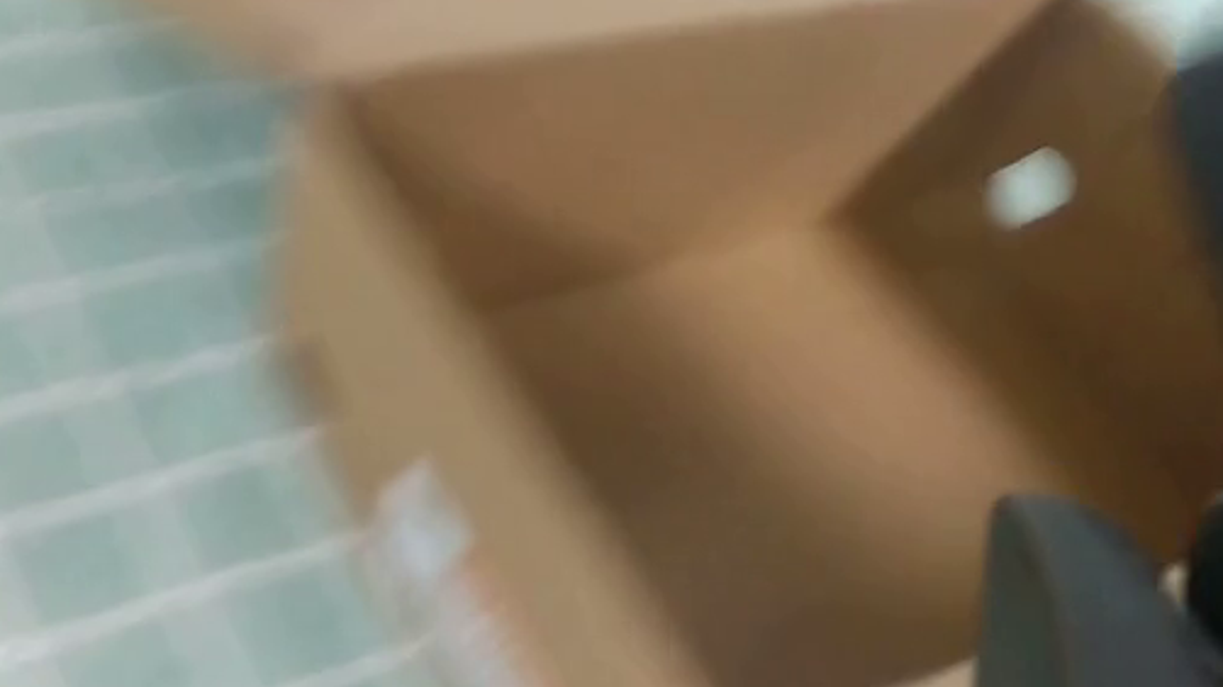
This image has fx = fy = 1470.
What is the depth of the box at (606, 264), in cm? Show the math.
Physical size ≈ 30.9 cm
Endpoints: (317, 406), (1114, 17)
Apparent size = √((1114 − 317)² + (406 − 17)²) = 887 px
Distance from the camera = focal length × physical size / apparent size = 1470 × 30.9 / 887 = 51.2 cm
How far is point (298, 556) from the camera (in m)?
0.436
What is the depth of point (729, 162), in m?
0.516
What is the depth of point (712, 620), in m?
0.452
